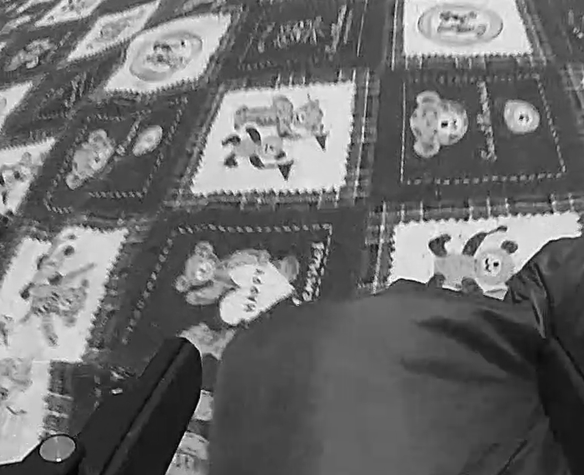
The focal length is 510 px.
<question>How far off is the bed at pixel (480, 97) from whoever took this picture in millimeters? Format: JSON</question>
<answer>{"result_mm": 226}</answer>
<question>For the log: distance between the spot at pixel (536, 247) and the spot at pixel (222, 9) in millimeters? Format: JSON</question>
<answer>{"result_mm": 274}</answer>
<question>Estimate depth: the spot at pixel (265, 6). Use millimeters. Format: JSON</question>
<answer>{"result_mm": 325}</answer>
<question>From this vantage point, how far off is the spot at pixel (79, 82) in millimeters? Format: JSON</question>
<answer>{"result_mm": 334}</answer>
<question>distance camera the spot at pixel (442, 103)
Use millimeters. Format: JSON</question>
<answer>{"result_mm": 229}</answer>
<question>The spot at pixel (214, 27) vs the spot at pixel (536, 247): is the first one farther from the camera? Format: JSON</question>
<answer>{"result": true}</answer>
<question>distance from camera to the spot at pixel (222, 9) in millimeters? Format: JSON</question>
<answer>{"result_mm": 339}</answer>
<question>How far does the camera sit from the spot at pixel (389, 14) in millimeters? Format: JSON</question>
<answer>{"result_mm": 287}</answer>
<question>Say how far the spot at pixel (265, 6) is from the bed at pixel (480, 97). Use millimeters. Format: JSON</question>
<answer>{"result_mm": 173}</answer>
